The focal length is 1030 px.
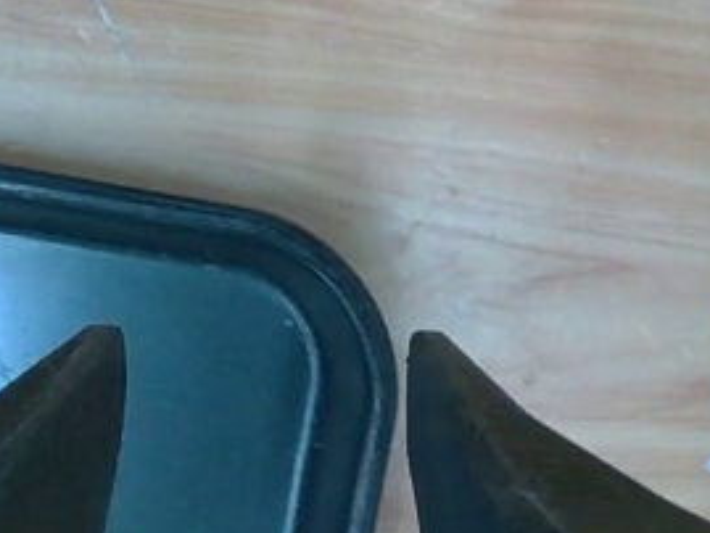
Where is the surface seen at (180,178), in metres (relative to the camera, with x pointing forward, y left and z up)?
(0.223, 0.038, 0.019)

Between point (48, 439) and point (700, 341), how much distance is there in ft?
0.550

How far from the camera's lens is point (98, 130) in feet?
0.724

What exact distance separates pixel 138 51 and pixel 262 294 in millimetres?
59

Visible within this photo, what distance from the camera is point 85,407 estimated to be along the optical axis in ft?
0.402

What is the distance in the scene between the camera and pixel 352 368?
0.213 metres

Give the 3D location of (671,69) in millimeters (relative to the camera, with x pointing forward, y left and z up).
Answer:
(225, -69, 43)

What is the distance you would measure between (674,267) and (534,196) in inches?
1.39

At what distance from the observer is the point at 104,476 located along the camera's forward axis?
0.135 m

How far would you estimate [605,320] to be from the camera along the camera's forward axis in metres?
0.232

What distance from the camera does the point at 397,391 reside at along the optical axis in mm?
210

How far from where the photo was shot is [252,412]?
0.751 ft

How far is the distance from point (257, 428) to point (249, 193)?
0.052 m

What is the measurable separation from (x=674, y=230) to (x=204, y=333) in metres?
0.106

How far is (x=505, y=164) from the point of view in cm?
22.6

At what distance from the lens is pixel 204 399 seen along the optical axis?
0.228 m

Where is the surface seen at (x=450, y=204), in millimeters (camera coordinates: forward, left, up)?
(227, -21, 14)

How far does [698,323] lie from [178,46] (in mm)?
130
